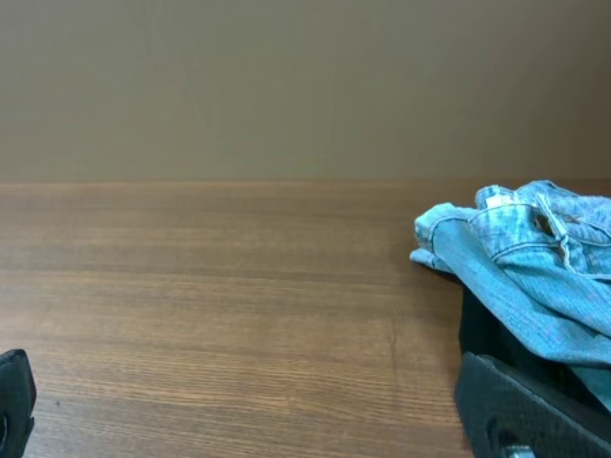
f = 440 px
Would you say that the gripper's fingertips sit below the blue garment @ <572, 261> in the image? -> Yes.
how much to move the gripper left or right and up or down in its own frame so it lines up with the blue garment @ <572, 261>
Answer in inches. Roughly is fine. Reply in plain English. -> In the tool frame, pointing the fingers straight at the blue garment @ <572, 261> calls for a shift of 8 inches to the right and 3 inches down.
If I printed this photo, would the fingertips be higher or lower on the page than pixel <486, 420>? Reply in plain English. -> The fingertips are higher in the photo.
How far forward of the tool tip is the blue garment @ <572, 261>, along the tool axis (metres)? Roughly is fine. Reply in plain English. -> Along the gripper's pointing direction, the blue garment @ <572, 261> lies ahead of the fingertips by 0.18 metres.
